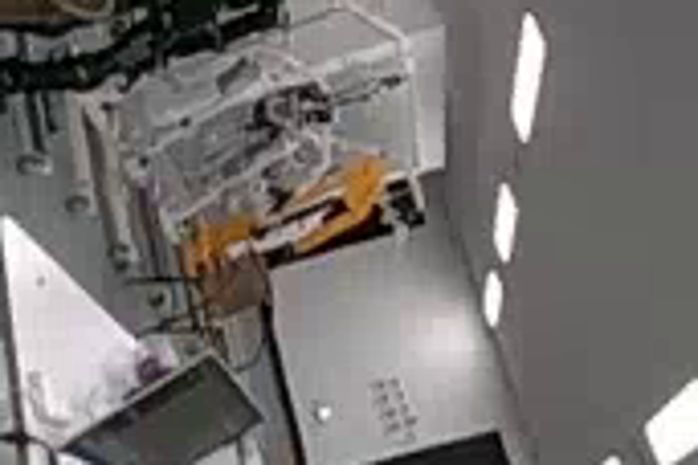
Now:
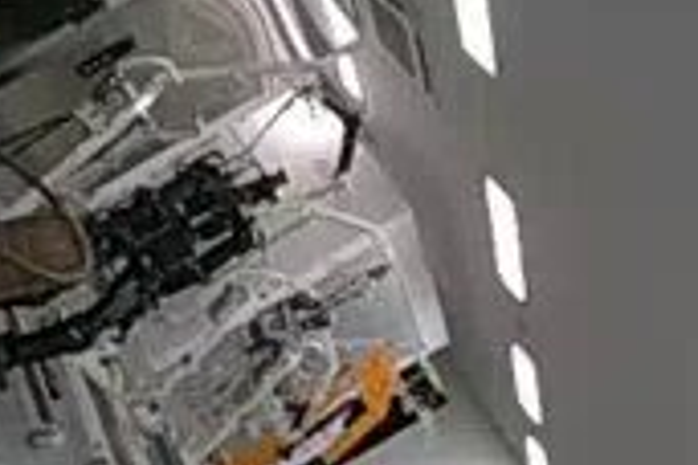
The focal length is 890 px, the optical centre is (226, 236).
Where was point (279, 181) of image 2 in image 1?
out of view
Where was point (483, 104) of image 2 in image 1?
out of view
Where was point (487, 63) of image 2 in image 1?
out of view
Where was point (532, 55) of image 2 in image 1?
out of view
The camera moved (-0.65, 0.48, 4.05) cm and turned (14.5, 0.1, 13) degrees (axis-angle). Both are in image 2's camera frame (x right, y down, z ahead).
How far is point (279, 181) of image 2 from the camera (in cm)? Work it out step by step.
In image 1: out of view, so can't triangulate
Depth by eye ≈ 337.0 cm
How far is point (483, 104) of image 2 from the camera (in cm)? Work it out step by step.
In image 1: out of view, so can't triangulate
Depth by eye ≈ 499.5 cm
